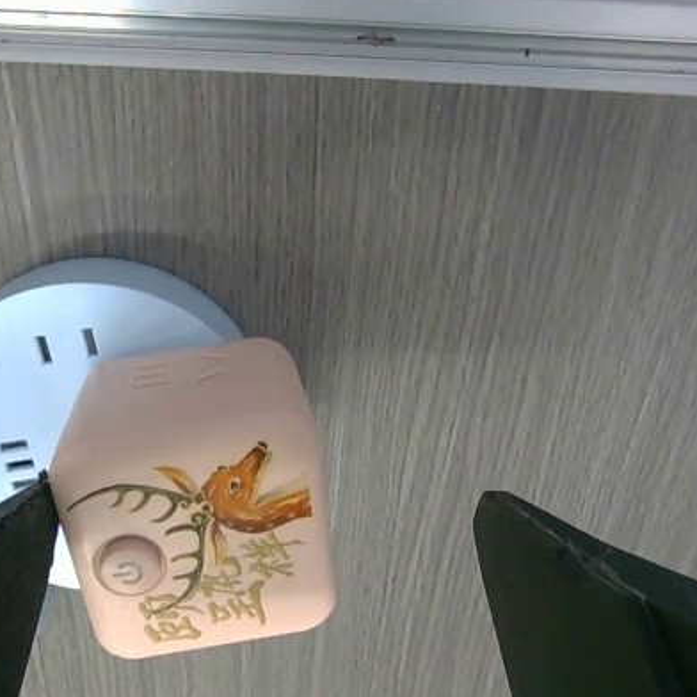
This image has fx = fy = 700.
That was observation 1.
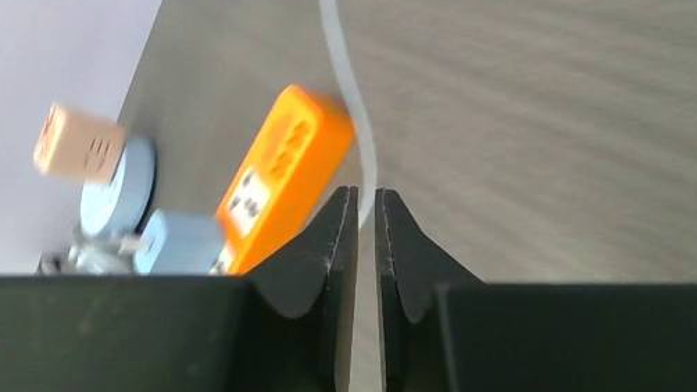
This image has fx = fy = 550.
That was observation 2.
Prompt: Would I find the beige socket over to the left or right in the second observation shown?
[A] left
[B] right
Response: A

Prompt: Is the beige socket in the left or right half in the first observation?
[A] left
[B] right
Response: A

